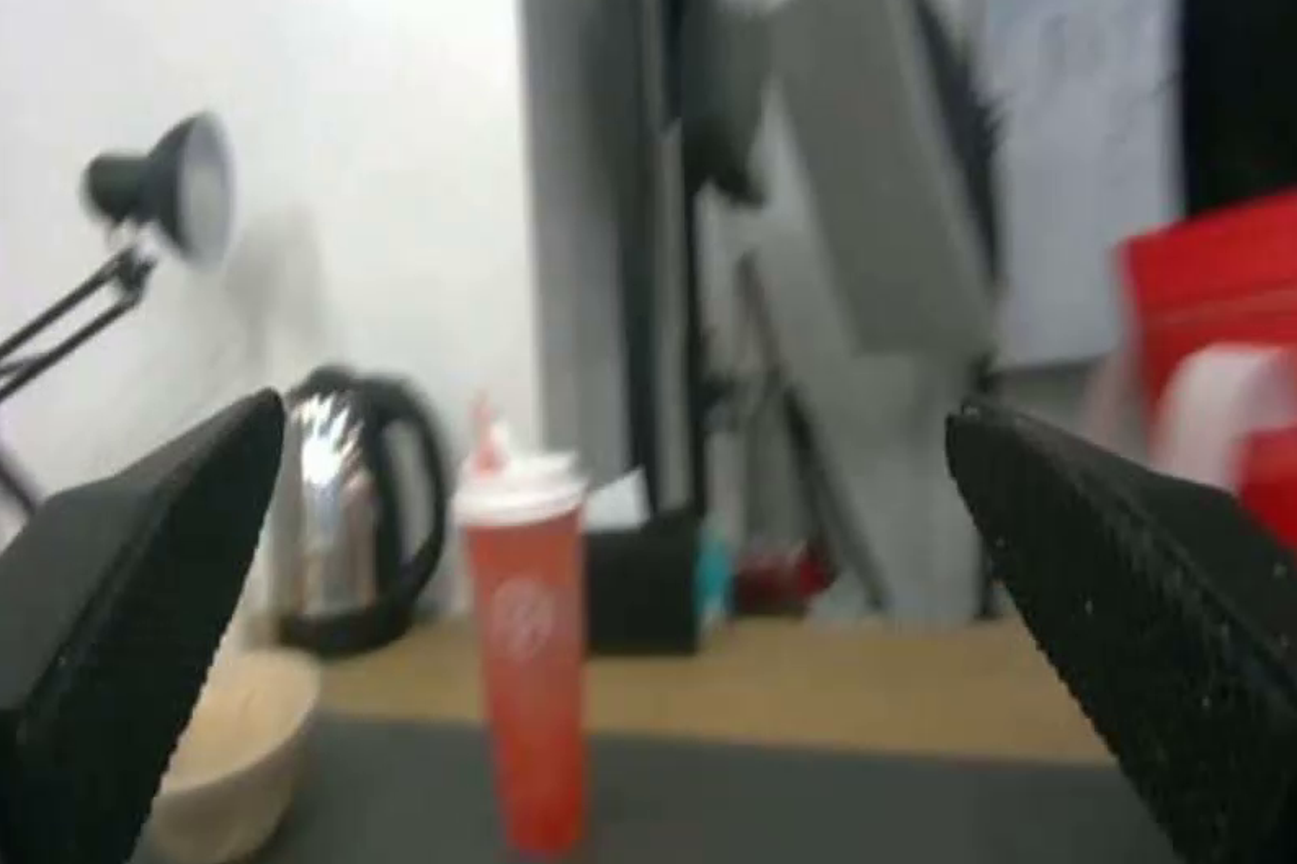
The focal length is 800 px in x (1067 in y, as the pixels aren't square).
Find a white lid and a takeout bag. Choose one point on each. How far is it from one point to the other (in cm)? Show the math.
White lid: pixel (526, 489), depth ≈ 47.8 cm
Takeout bag: pixel (1232, 322), depth ≈ 28.4 cm
Difference across the image ≈ 26.7 cm
Depth difference = 47.8 - 28.4 = 19.4 cm
Total distance = sqrt(difference across the image^2 + depth difference^2) = sqrt(26.7^2 + 19.4^2) = 33.0 cm
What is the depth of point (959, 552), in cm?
290.1
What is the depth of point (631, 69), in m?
1.001
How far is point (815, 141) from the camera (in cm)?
194.5
